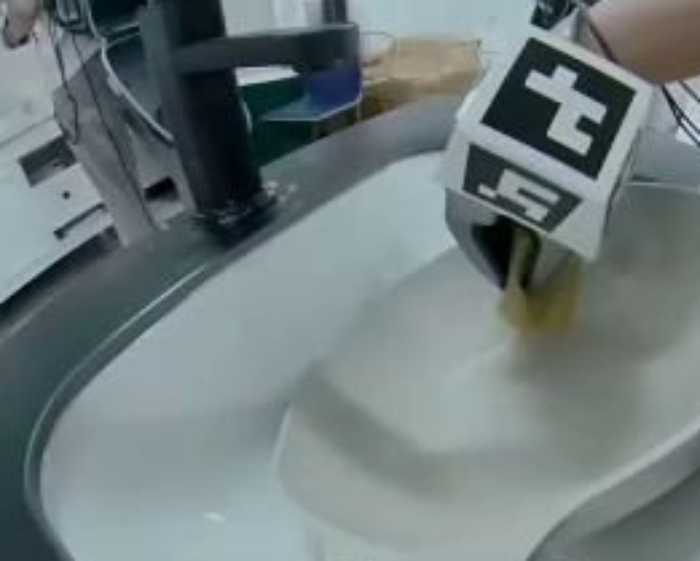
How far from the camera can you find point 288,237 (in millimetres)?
318

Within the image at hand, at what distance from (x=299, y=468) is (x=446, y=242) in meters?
0.258

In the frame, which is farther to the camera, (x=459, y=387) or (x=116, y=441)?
(x=459, y=387)

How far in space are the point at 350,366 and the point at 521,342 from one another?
0.487 ft

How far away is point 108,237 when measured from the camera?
2.171 metres

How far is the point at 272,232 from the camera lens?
31.0 cm

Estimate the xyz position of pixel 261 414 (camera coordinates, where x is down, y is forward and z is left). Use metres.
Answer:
(0.089, 0.271, 0.063)

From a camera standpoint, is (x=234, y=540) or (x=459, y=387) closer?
(x=234, y=540)

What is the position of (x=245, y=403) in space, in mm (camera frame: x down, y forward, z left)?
(82, 272, 74)

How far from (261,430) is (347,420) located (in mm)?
71

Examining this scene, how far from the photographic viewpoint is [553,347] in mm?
294

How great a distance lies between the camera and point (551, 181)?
0.147 m

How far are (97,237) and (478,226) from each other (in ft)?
7.811

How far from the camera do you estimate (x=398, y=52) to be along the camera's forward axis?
8.825 feet

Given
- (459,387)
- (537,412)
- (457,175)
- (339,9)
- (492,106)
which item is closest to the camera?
(492,106)

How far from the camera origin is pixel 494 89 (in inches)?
6.08

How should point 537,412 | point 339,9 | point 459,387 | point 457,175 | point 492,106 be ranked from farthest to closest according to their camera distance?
1. point 339,9
2. point 459,387
3. point 537,412
4. point 457,175
5. point 492,106

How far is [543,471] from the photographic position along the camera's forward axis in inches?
8.45

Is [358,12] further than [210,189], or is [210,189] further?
[358,12]

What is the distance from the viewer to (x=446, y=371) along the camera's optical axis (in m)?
0.335

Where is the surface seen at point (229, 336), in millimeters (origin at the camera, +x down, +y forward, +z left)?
(37, 281, 83)

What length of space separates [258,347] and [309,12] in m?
3.954

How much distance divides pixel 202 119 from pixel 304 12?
3.708 m
